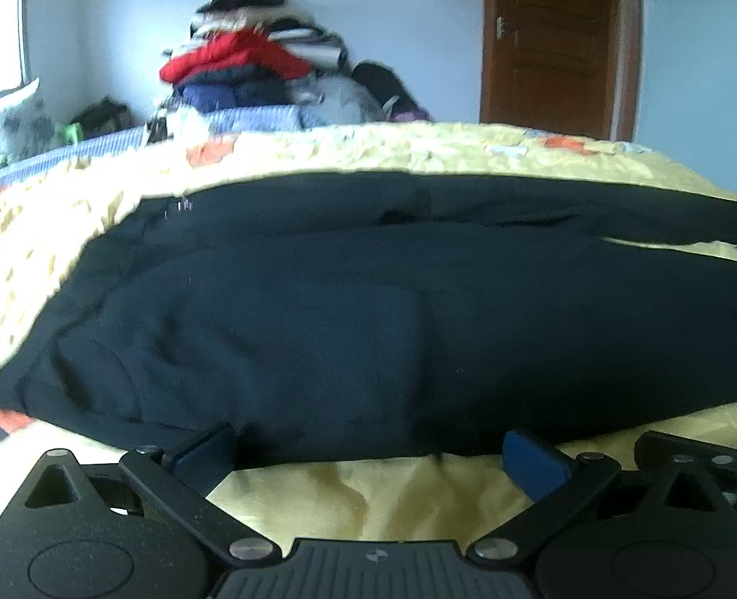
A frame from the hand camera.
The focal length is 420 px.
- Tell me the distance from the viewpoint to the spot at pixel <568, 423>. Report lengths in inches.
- I'd estimate 5.9 in.
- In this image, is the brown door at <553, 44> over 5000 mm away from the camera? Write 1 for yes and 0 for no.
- 0
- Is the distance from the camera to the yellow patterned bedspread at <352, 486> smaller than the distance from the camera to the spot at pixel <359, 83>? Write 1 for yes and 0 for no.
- 1
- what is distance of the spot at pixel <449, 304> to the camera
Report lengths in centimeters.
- 20.1 cm.
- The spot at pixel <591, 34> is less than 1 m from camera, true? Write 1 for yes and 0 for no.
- 0
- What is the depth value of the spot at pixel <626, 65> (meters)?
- Its depth is about 1.217 m.
